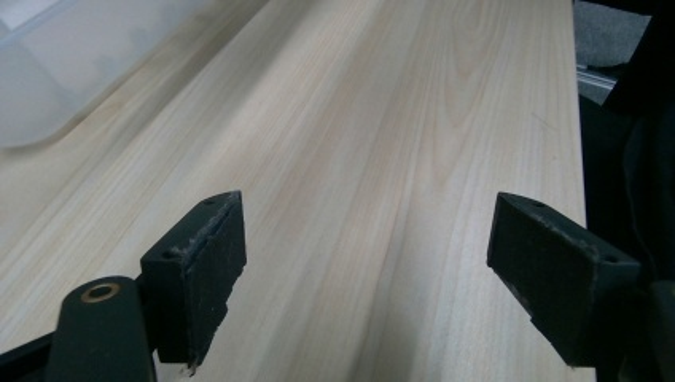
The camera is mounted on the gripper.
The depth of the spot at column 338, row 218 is 15 centimetres.
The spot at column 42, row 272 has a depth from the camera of 13 centimetres.
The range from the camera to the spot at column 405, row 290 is 14 centimetres.
